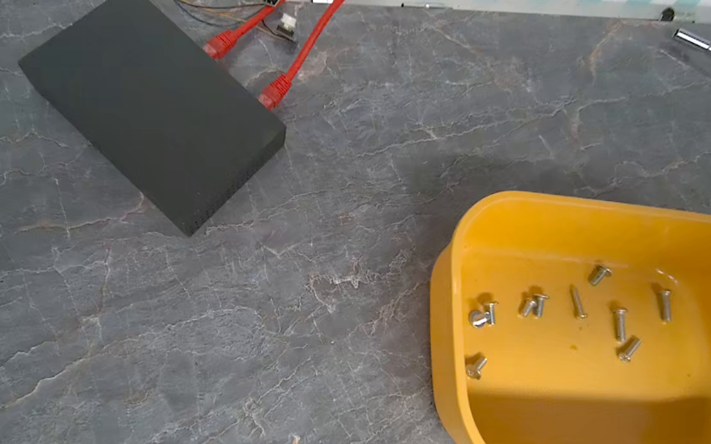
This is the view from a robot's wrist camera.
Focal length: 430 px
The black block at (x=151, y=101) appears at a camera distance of 29.0 cm.
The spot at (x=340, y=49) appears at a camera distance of 37.9 cm.
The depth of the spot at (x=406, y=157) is 35.8 cm.
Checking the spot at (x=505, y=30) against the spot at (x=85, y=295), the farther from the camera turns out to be the spot at (x=505, y=30).
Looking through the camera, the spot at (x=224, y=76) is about 31.1 cm away.
